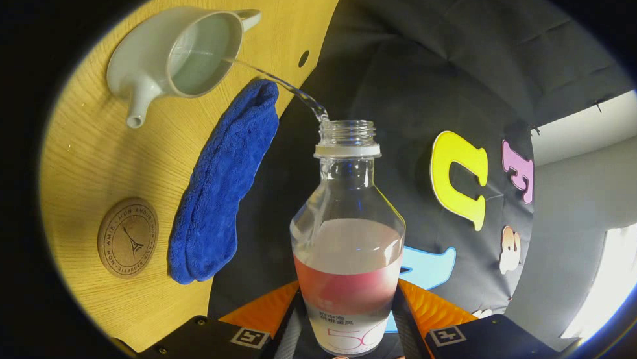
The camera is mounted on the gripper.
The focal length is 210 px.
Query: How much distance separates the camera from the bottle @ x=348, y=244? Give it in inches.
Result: Maybe 3.1 inches.
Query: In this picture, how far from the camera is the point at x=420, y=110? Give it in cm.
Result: It's about 61.6 centimeters away.
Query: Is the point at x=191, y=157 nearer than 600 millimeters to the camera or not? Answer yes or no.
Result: Yes
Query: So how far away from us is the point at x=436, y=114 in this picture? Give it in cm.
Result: The point at x=436, y=114 sits about 62.4 centimeters away.
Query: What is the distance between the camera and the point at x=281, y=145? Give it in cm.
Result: Approximately 54.8 centimeters.
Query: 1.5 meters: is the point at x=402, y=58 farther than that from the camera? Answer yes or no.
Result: No
